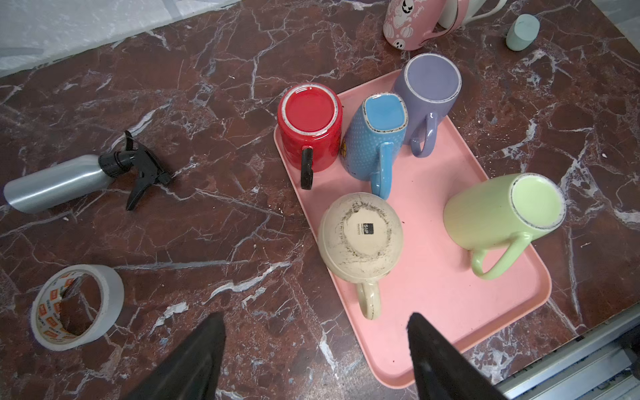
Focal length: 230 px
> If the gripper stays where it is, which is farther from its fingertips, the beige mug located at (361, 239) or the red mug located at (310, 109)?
red mug
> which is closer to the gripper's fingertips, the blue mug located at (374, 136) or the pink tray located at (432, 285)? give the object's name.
blue mug
